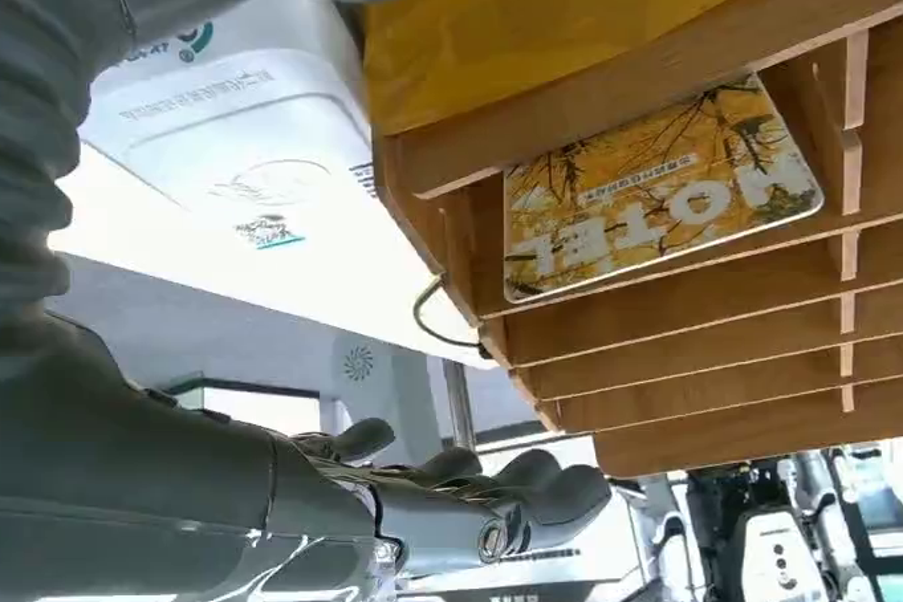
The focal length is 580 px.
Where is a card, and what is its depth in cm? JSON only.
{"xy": [658, 187], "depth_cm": 10.7}
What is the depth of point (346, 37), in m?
0.152
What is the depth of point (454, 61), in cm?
14.1
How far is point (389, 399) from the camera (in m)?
1.454
